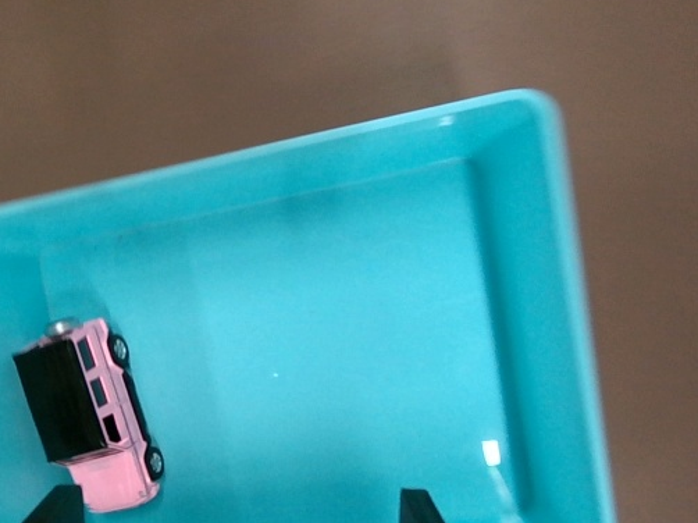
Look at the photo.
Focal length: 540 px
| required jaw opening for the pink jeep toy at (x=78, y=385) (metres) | 0.063 |
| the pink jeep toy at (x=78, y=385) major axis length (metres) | 0.128 |
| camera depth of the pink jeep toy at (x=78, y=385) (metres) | 0.330 |
